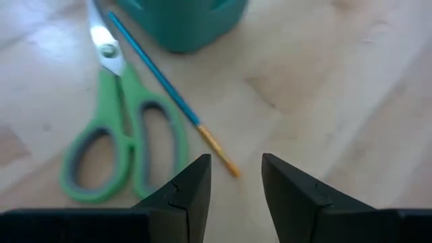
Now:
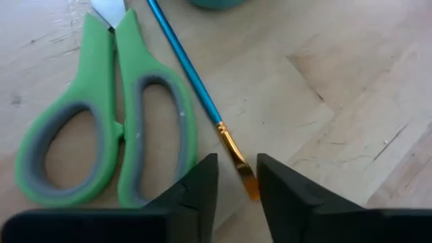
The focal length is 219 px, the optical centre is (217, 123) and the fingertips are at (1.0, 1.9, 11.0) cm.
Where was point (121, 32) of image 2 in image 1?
[123, 78]
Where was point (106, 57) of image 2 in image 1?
[114, 95]
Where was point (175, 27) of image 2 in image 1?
[160, 68]
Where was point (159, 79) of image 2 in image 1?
[153, 104]
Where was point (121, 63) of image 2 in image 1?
[125, 98]
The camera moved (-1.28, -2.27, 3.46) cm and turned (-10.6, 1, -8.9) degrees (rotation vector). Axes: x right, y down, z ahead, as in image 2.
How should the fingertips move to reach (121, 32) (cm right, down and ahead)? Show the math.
Match in image 1: (123, 78)
Lens distortion: small
With the camera's turn undone = (123, 78) rotated by (10.6, -1, 8.9) degrees = (124, 17)
Shift in y = 17 - 32 = -15 px
Pixels from centre = 17 - 123 = -106 px
Depth = (focal length · move down - pixels from centre · move ahead) / shift = (219 · (-2.27) - (-106) · 3.46) / (-15) = (-497.13 - (-366.76)) / (-15) = -130.37 / (-15) = 8.7 cm
Right of the camera = (x - centre x) · depth / focal length = (121 - 217) · 8.7 / 219 = -3.8 cm
Down from the camera = (y - centre y) · depth / focal length = (32 - 123) · 8.7 / 219 = -3.6 cm
From the fingertips = (right, down, depth) - fingertips = (-3.8, -3.6, 8.7) - (1.0, 1.9, 11.0) = (-4.8, -5.5, -2.3) cm
Between the fingers? no
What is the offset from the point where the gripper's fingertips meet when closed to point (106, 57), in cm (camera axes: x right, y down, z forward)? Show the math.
Match in image 1: (114, 95)
Lens distortion: small
With the camera's turn undone = (114, 95) rotated by (10.6, -1, 8.9) degrees = (113, 35)
Shift in y = 35 - 57 = -22 px
Pixels from centre = 35 - 123 = -88 px
Depth = (focal length · move down - pixels from centre · move ahead) / shift = (219 · (-2.27) - (-88) · 3.46) / (-22) = (-497.13 - (-304.48)) / (-22) = -192.65 / (-22) = 8.8 cm
Right of the camera = (x - centre x) · depth / focal length = (106 - 217) · 8.8 / 219 = -4.5 cm
Down from the camera = (y - centre y) · depth / focal length = (57 - 123) · 8.8 / 219 = -2.7 cm
From the fingertips = (right, down, depth) - fingertips = (-4.5, -2.7, 8.8) - (1.0, 1.9, 11.0) = (-5.5, -4.6, -2.2) cm
Between the fingers? no
